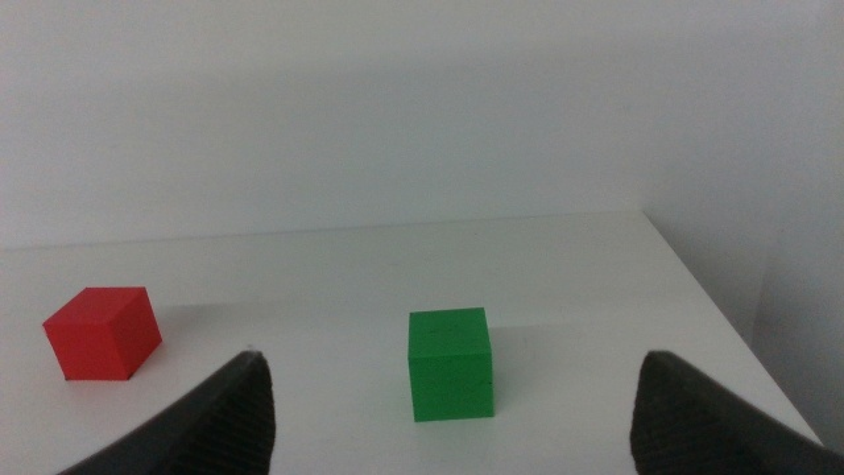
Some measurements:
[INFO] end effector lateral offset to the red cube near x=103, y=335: Left by 23.0 centimeters
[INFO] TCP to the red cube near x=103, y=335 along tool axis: 26.7 centimeters
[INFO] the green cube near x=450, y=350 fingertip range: 24.1 centimeters
